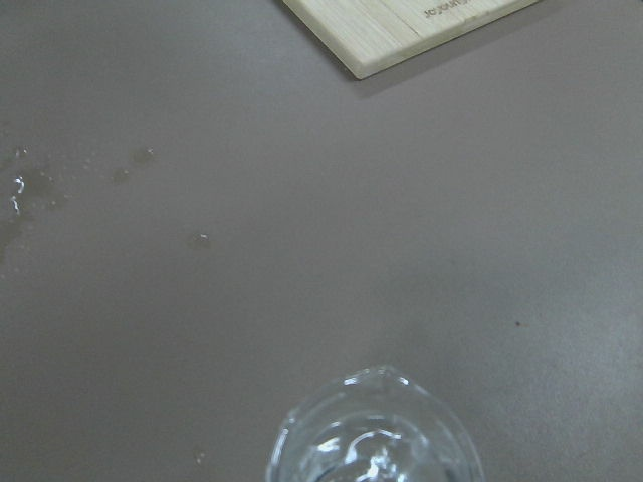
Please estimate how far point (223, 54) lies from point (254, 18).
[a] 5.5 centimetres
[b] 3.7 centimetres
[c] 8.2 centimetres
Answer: [a] 5.5 centimetres
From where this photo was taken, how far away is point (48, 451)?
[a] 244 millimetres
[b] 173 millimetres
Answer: [a] 244 millimetres
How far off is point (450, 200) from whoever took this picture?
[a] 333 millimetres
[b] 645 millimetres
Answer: [a] 333 millimetres
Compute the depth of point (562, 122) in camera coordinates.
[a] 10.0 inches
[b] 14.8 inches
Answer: [b] 14.8 inches
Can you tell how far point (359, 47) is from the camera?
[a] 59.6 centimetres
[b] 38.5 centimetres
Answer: [b] 38.5 centimetres
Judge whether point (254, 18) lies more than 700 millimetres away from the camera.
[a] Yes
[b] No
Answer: [b] No
